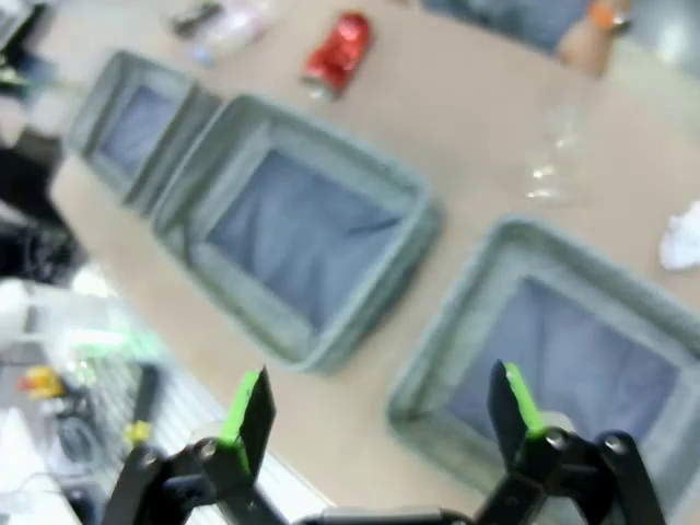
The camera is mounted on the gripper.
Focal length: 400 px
Pixel <573, 158> has a depth from the camera of 15 in.
Ranking pixel <28, 246> and pixel <74, 152> by depth, the farther comes out as pixel <28, 246>.
From the viewpoint of this photo, pixel <144, 328> is 28 in away.
Looking at pixel <228, 234> and pixel <32, 275>, the camera sits closer to pixel <228, 234>.
A straight line from pixel <144, 328> to pixel <32, 275> would be 86 in long.
